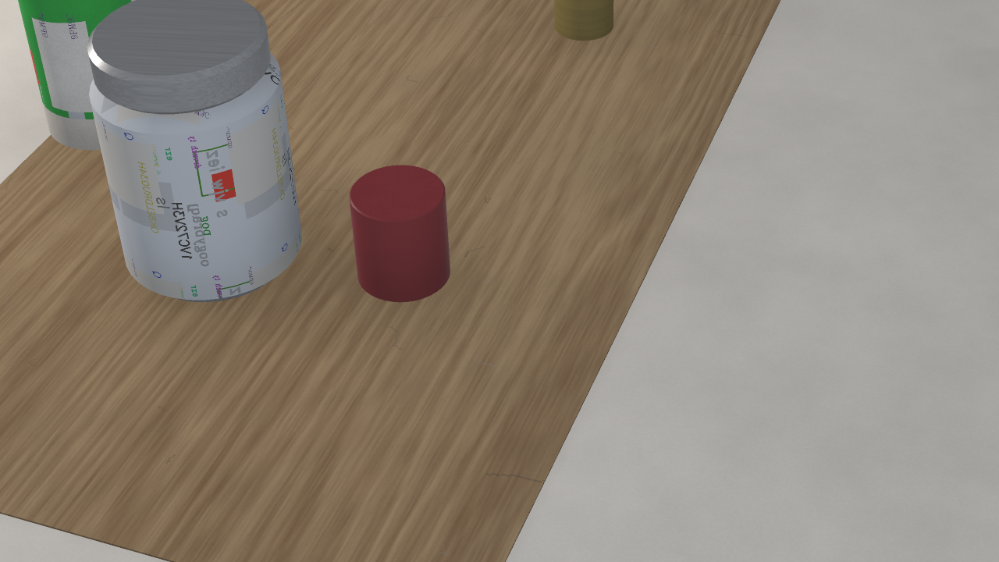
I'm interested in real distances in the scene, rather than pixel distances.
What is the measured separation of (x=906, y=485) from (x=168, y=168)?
0.26m

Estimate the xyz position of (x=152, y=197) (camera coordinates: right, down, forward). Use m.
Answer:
(-0.118, -0.028, 0.571)

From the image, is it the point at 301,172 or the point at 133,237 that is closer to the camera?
the point at 133,237

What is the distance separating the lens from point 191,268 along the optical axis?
0.59 m

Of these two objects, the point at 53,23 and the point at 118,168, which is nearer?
the point at 118,168

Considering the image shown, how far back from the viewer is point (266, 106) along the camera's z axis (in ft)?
1.86

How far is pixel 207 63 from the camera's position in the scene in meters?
0.55

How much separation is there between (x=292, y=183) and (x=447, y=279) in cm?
6.6

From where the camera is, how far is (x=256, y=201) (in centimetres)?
58.1

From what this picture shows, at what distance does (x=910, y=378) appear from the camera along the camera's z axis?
564 mm

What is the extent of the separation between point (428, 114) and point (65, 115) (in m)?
0.15

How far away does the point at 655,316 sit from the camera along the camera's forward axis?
59.3cm

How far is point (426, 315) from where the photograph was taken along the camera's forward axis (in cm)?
59.6

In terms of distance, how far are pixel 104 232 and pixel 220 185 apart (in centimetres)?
9.2

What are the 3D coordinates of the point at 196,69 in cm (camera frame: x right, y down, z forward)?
(-9.9, -6.9, 54.6)

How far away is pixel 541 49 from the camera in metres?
0.73

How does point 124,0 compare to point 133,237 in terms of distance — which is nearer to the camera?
point 133,237
